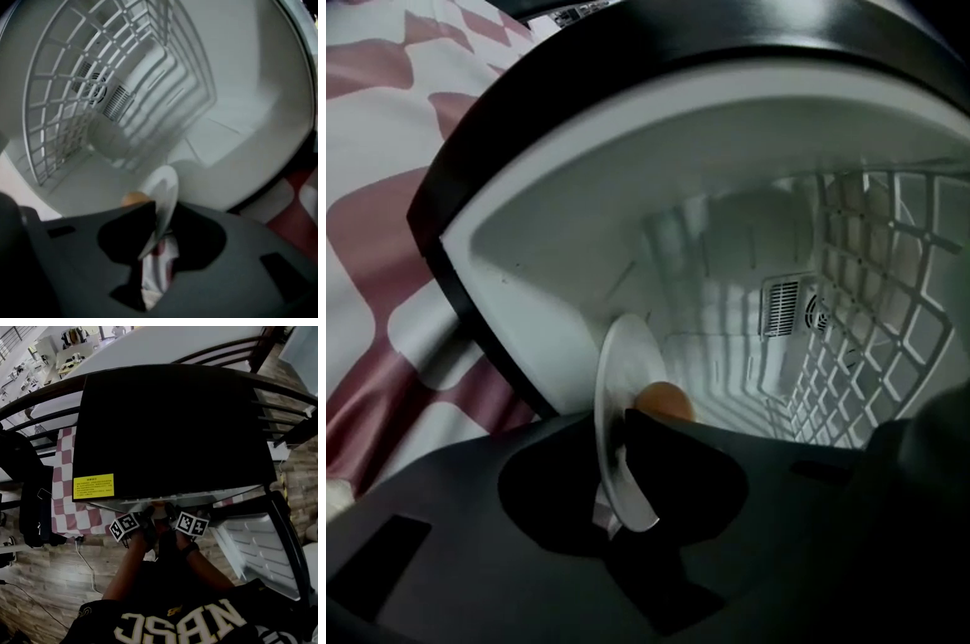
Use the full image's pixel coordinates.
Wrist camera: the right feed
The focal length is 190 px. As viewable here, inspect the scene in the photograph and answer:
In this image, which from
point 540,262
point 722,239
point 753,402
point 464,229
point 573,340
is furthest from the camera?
point 753,402

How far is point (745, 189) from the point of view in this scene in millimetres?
176

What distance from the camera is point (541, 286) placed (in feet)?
0.228

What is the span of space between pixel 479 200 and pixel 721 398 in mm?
412

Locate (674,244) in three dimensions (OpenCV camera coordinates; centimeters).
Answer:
(3.5, -9.5, 22.6)

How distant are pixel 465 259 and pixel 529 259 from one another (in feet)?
0.075

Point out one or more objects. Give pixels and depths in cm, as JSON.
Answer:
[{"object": "vent", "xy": [784, 307], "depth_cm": 24.8}]

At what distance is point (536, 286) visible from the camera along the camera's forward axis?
67mm

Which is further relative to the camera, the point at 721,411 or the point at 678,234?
the point at 721,411

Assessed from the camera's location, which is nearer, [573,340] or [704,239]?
[573,340]

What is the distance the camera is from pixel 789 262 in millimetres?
214

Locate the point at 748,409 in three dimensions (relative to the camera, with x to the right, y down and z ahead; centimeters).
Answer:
(18.6, 15.9, 31.8)

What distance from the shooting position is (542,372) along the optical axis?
0.073m

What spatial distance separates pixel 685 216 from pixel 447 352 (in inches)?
9.59

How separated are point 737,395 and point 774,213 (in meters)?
0.311

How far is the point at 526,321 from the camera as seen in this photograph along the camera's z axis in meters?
0.065

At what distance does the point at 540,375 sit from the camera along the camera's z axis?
2.82 inches

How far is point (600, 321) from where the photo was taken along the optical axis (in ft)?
0.397
